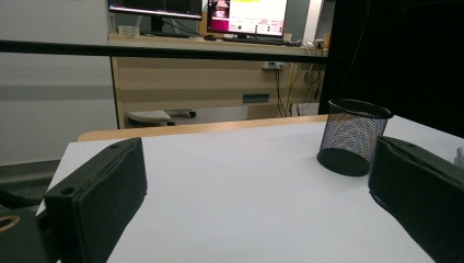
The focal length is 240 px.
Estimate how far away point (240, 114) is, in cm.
245.1
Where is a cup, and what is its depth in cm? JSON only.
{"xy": [358, 117], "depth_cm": 32.6}
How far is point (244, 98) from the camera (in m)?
1.650
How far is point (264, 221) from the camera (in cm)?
25.5
